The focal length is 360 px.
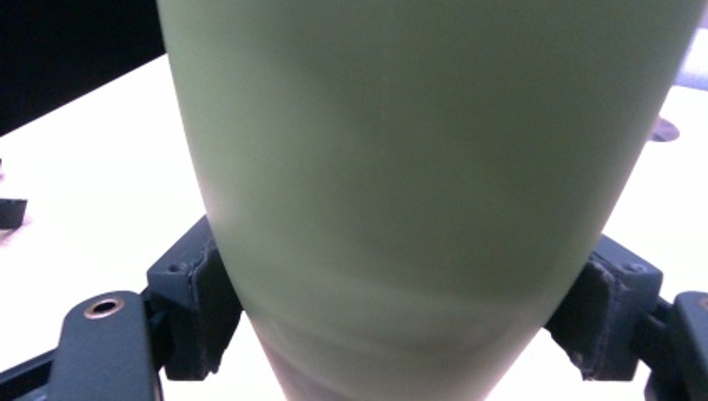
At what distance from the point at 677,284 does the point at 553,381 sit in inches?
4.19

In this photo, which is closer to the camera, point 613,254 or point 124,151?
point 613,254

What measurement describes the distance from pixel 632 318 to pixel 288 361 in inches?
2.58

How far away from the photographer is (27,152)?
14.08 inches

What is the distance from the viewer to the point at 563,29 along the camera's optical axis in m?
0.034

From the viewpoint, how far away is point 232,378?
0.649ft

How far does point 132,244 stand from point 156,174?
0.256 ft

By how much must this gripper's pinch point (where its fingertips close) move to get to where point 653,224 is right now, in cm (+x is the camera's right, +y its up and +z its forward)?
(19.9, -1.0, 13.7)

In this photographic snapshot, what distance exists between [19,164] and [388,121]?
448 millimetres

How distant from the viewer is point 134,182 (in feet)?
1.035

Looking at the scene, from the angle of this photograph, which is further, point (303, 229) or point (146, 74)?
point (146, 74)

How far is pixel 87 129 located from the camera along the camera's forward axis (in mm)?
379

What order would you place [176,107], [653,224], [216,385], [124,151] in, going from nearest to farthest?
[216,385], [653,224], [124,151], [176,107]

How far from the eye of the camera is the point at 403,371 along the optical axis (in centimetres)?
6.4

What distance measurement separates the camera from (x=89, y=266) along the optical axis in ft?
0.845

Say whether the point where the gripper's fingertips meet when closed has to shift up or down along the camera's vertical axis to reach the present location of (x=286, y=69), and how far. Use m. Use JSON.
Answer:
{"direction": "up", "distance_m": 0.020}

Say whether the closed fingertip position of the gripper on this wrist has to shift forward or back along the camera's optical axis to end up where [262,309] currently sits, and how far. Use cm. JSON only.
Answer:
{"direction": "back", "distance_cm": 4.8}

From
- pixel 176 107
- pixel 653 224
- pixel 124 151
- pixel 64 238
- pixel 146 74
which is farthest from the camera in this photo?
pixel 146 74

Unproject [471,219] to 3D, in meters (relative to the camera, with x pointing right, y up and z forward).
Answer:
(0.015, -0.002, 0.045)

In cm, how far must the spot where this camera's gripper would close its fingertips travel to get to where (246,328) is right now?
14.6

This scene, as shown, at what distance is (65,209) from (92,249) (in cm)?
6.2

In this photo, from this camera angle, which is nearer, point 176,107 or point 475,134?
point 475,134

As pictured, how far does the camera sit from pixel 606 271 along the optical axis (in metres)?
0.068

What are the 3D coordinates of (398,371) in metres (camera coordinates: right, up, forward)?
(0.008, -0.030, 0.064)

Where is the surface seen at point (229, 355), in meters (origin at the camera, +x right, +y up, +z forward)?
(-0.071, -0.089, 0.207)

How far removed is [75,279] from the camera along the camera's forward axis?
25.0 centimetres

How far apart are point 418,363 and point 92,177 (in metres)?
0.362
